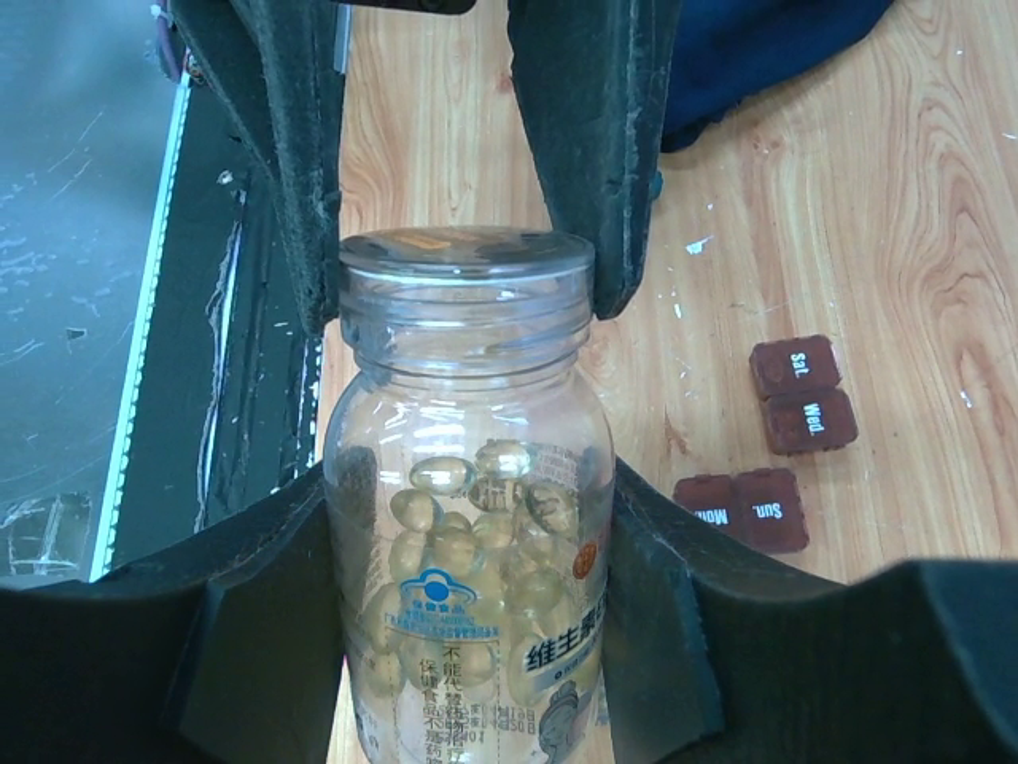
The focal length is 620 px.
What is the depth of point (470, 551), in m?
0.088
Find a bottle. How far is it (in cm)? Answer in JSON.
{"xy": [471, 454], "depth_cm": 8.5}
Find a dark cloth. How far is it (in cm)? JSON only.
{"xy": [737, 46], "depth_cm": 34.9}
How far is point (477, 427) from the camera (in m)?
0.086
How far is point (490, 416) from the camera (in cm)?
8.6
